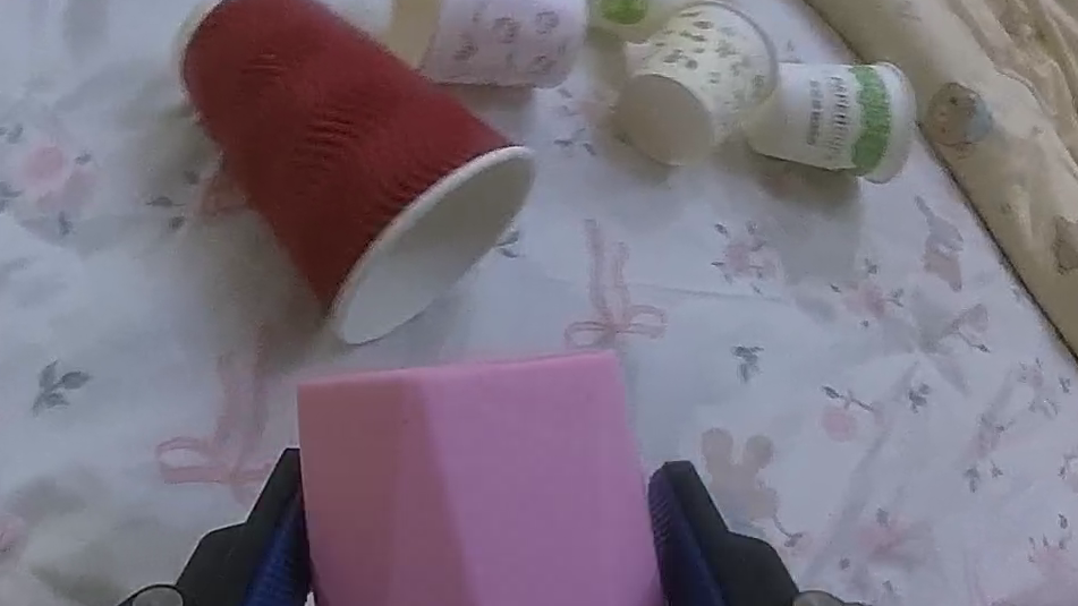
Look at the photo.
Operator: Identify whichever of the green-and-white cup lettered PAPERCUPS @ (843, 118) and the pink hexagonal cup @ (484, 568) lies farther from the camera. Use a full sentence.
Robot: Checking the green-and-white cup lettered PAPERCUPS @ (843, 118) against the pink hexagonal cup @ (484, 568), the farther from the camera turns out to be the green-and-white cup lettered PAPERCUPS.
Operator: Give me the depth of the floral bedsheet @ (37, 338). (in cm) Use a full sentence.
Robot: The floral bedsheet @ (37, 338) has a depth from the camera of 20.2 centimeters.
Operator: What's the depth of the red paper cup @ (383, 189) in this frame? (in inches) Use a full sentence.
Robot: From the viewpoint of this photo, the red paper cup @ (383, 189) is 7.5 inches away.
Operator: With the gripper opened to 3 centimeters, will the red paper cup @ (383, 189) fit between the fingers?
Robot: no
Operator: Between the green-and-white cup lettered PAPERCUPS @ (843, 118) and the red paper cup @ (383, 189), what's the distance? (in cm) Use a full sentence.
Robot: The straight-line distance between the green-and-white cup lettered PAPERCUPS @ (843, 118) and the red paper cup @ (383, 189) is 26.9 centimeters.
